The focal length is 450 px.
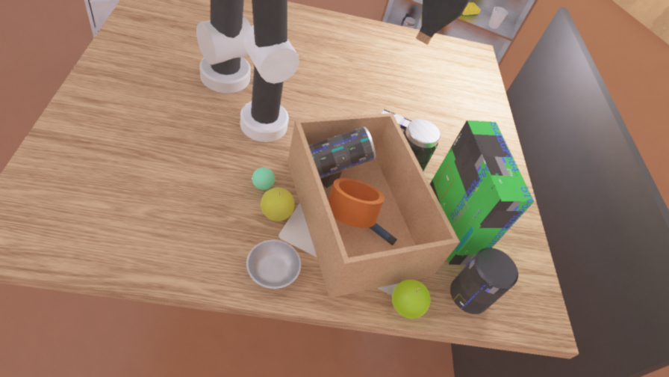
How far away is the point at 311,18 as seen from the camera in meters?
1.259

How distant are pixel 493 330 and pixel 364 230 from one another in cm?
28.3

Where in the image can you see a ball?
(263, 178)

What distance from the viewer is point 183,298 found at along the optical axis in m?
0.705

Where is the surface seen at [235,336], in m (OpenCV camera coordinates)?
(-0.323, 0.484, 1.471)

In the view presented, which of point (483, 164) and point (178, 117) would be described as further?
point (178, 117)

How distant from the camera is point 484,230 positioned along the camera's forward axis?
0.751m

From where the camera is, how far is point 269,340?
4.872 feet

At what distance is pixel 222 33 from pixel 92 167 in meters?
0.361

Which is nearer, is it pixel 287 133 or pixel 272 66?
pixel 272 66

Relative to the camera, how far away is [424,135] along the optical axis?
0.870m

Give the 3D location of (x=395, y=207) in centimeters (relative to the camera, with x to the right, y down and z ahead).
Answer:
(12.1, 3.8, 89.8)

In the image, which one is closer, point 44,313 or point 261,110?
point 261,110

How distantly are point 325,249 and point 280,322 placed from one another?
87.6cm

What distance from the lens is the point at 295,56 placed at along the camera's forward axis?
80.1 cm

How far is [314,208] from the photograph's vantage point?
77.4 centimetres

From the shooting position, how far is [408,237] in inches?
33.83

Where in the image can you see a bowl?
[273,264]

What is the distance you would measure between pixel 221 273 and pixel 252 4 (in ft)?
1.447

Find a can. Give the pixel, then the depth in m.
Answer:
(343,152), 0.814 m
